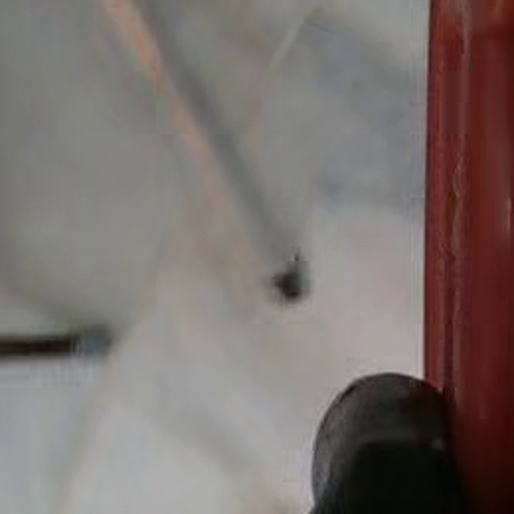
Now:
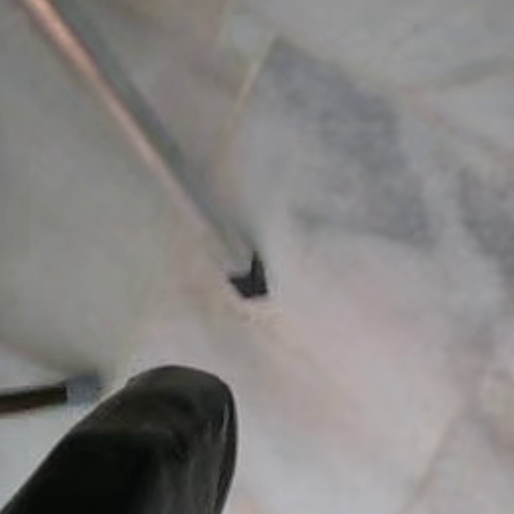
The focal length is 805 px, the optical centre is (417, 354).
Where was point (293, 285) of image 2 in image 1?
[313, 257]
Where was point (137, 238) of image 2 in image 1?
[160, 194]
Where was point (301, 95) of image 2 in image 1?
[336, 64]
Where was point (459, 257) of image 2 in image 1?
hidden
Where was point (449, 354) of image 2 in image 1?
hidden
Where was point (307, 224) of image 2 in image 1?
[331, 192]
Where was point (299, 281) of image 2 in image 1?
[319, 253]
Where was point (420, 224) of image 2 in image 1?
hidden
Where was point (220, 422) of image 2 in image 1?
on the gripper
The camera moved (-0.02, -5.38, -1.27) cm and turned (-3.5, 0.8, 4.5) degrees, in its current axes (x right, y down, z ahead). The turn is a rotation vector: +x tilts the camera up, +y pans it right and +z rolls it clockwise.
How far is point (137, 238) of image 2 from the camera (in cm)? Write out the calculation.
Same point in image 1: (160, 194)
Lens distortion: small
Corrected for the turn = (160, 194) rotated by (3.5, -0.8, -4.5) degrees = (130, 163)
Disparity in y = 163 - 238 = -75 px
Pixels from centre = 163 - 354 = -191 px
Depth = (focal length * move down - pixels from centre * move ahead) / disparity = (805 * (-5.38) - (-191) * (-1.27)) / (-75) = (-4330.9 - 242.57) / (-75) = -4573.47 / (-75) = 61.0 cm
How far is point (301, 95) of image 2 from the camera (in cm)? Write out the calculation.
Same point in image 1: (336, 64)
Lens distortion: small
Corrected for the turn = (336, 64) rotated by (3.5, -0.8, -4.5) degrees = (297, 15)
Disparity in y = 15 - 95 = -80 px
Pixels from centre = 15 - 354 = -339 px
Depth = (focal length * move down - pixels from centre * move ahead) / disparity = (805 * (-5.38) - (-339) * (-1.27)) / (-80) = (-4330.9 - 430.53) / (-80) = -4761.43 / (-80) = 59.5 cm
